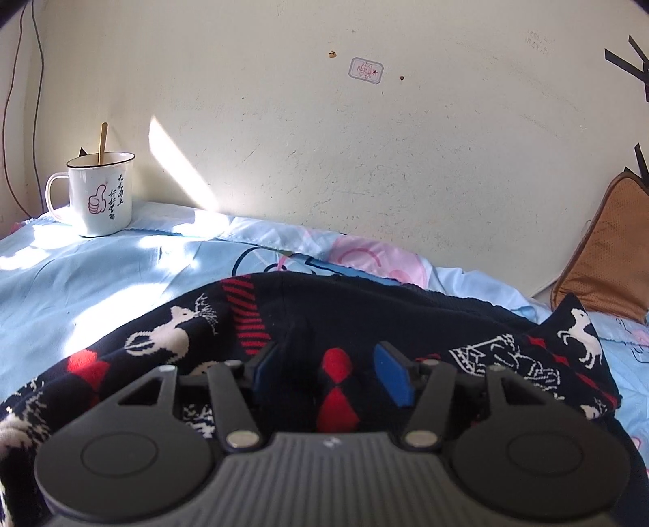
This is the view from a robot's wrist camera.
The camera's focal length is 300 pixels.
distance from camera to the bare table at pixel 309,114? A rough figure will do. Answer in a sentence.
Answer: This photo doesn't show any bare table.
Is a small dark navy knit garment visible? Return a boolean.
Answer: true
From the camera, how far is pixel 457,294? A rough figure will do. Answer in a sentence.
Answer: That's 31 cm.
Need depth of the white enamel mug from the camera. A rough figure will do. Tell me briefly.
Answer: 24 cm or so.
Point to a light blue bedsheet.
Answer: 81,276
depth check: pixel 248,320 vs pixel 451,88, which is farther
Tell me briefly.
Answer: pixel 451,88
